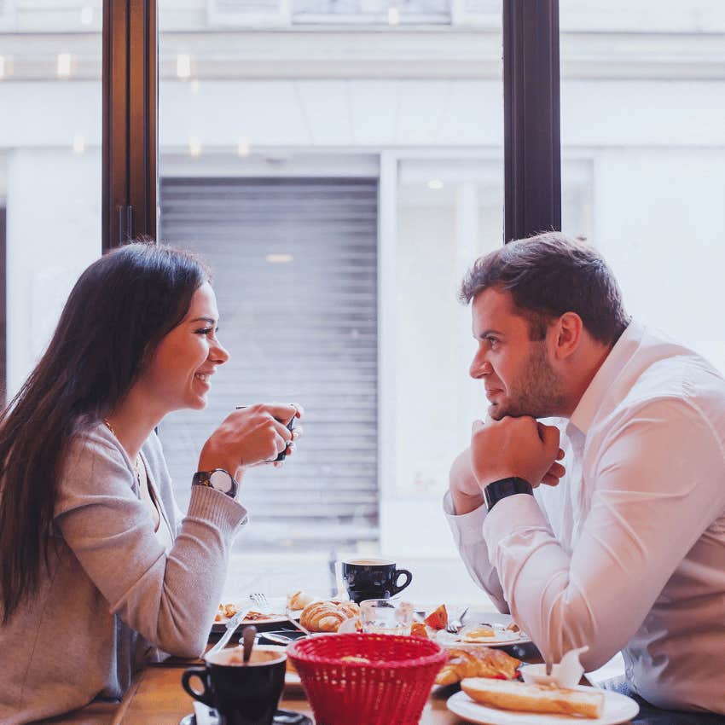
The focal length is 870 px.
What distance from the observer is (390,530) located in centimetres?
290

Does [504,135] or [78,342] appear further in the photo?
[504,135]

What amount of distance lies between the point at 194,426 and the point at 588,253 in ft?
4.65

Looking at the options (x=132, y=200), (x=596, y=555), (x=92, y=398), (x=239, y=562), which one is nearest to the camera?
(x=596, y=555)

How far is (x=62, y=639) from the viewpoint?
1.41m

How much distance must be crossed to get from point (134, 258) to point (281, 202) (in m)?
1.46

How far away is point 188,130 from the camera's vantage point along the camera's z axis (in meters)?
2.64

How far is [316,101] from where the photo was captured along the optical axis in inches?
109

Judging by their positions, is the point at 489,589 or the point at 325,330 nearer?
the point at 489,589

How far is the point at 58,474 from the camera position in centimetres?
143

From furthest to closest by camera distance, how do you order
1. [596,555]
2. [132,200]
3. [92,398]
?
[132,200]
[92,398]
[596,555]

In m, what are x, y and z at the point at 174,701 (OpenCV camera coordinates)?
(-0.27, 0.48, 1.25)

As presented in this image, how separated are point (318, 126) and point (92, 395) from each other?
1.57 metres

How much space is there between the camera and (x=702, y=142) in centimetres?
236

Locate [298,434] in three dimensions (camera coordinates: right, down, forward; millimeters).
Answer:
(-135, 151, 1830)

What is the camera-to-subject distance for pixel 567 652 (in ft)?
3.87

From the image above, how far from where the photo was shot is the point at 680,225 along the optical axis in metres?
2.32

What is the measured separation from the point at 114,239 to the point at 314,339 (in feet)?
3.37

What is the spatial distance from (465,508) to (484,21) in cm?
131

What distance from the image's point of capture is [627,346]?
1604mm

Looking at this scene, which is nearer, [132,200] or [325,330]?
[132,200]

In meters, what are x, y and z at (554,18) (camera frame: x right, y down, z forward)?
(0.47, -0.84, 2.14)

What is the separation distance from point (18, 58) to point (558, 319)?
5.70 ft
